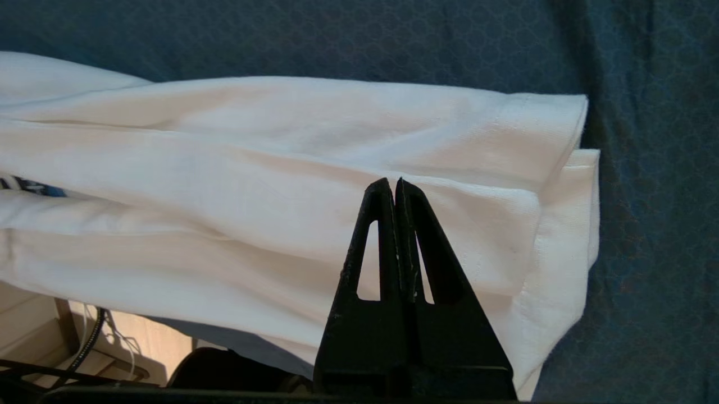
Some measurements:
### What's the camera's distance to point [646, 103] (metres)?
0.129 m

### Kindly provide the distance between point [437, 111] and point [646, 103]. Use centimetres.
7.4 cm

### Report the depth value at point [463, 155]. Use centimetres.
13.3 cm

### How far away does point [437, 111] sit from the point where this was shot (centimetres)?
13.6 cm

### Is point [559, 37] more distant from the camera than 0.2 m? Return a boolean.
false

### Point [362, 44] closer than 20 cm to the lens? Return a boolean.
true

